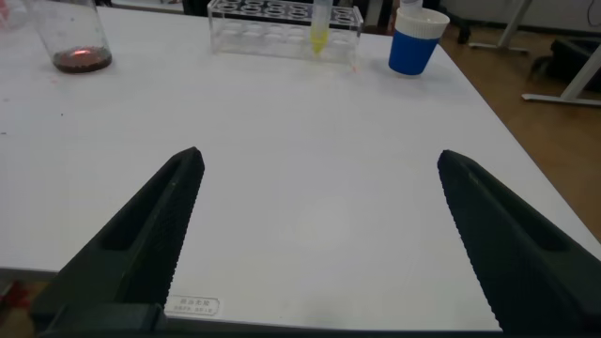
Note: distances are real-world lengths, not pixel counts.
The segment joining the spot at pixel column 179, row 297 and the spot at pixel column 87, row 221 has a length of 11.0 cm.
Seen from the camera, the spot at pixel column 179, row 297 lies at a depth of 21.3 cm.
For the spot at pixel column 123, row 103 versus the spot at pixel column 494, row 43, closer to the camera is the spot at pixel column 123, row 103.
